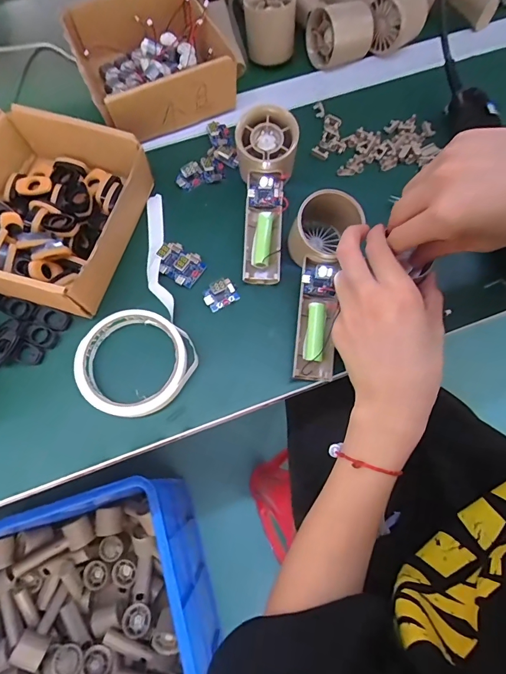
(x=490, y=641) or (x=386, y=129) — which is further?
(x=386, y=129)

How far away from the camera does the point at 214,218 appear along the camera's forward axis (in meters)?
0.386

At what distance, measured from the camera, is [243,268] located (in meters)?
0.357

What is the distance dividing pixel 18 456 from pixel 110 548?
0.680m

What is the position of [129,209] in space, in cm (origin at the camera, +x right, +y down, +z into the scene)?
(-11.4, -11.8, 34.9)

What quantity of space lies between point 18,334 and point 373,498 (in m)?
0.324

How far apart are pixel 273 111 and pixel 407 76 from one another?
21.2 cm

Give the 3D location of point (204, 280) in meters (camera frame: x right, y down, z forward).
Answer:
(-0.046, -0.053, 0.356)

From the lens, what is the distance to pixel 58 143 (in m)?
0.379

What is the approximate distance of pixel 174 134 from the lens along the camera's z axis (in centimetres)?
41.2

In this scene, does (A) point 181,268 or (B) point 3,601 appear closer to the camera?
(A) point 181,268

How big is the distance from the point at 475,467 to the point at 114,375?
0.390 m

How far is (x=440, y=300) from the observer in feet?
0.990

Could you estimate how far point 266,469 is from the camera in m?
0.905

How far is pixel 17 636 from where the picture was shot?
758mm

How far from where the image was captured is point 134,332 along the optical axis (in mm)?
354

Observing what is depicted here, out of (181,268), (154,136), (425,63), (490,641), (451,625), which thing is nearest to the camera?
(490,641)

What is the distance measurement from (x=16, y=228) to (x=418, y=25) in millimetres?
499

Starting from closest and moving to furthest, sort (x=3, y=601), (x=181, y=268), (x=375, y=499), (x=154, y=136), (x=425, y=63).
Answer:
(x=375, y=499)
(x=181, y=268)
(x=154, y=136)
(x=425, y=63)
(x=3, y=601)

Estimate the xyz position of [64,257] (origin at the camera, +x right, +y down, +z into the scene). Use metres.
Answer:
(-0.173, -0.073, 0.346)

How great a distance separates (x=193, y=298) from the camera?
354 mm

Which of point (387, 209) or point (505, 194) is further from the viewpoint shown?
point (387, 209)

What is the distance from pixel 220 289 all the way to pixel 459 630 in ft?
0.959
